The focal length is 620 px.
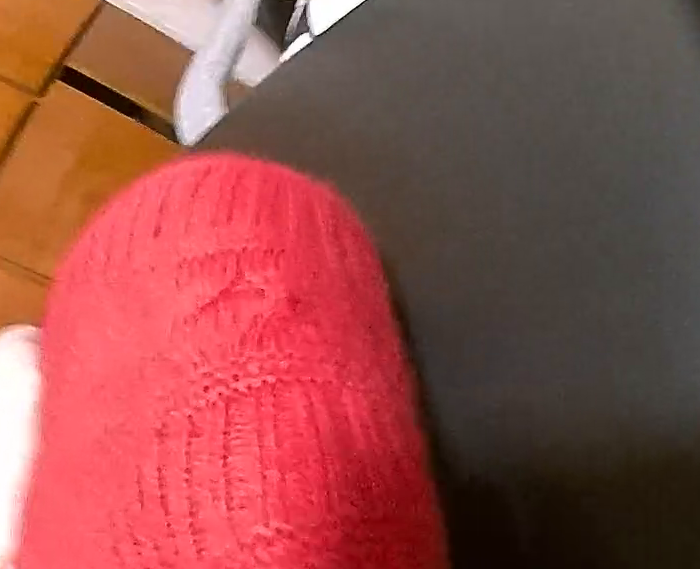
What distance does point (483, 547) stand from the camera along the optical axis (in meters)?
0.139

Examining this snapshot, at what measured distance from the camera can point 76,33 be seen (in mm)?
1215

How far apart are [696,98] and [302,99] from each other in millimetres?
265

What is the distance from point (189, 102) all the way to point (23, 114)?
589 millimetres

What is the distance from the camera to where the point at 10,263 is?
100.3 cm

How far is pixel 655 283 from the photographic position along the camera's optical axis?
0.145m

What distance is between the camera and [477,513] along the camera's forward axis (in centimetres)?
14.6

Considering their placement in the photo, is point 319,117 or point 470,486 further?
point 319,117

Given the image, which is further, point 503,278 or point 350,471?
point 503,278

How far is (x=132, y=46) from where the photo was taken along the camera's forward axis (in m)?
1.303

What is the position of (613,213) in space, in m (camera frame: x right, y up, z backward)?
(0.075, 0.024, -0.167)

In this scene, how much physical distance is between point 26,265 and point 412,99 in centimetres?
96.0

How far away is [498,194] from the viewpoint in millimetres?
206

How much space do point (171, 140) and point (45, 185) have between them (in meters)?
0.305

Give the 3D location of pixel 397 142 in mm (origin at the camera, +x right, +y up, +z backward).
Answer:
(21, 64, -272)

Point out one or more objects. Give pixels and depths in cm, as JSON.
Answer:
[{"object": "sweater", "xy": [246, 402], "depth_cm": 11.1}]

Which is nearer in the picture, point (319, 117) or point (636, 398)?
point (636, 398)

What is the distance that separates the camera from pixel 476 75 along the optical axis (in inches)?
10.17
